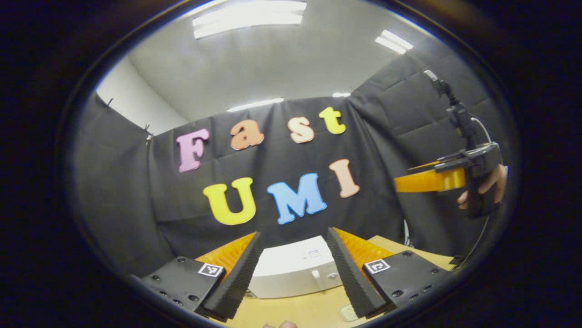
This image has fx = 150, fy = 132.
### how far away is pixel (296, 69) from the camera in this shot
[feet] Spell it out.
seven feet

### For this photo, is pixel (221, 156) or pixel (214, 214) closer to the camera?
pixel (214, 214)

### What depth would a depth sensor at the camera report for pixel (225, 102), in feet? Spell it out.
eight feet

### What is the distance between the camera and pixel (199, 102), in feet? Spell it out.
eight feet

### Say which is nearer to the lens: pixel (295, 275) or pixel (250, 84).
pixel (295, 275)

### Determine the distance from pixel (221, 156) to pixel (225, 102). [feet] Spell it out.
eight feet

